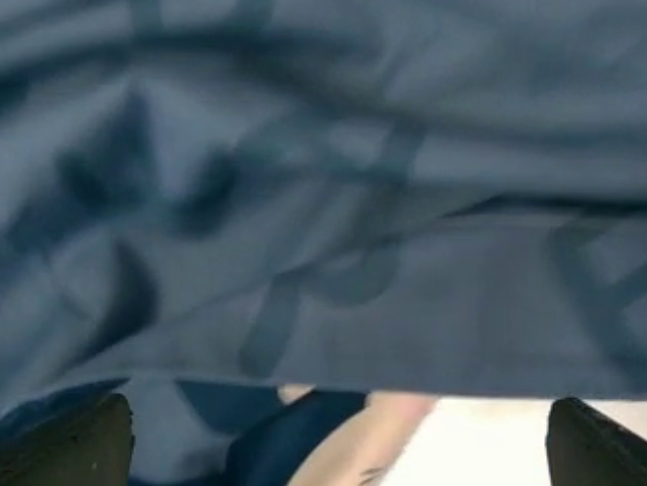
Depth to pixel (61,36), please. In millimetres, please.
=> 258 mm.
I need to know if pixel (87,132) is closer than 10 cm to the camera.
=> No.
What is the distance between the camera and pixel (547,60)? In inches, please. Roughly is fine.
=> 9 in.
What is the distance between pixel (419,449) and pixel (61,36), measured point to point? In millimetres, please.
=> 180 mm.
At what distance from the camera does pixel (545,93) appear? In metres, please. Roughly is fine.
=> 0.22 m.
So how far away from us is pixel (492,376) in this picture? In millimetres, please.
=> 214 mm.
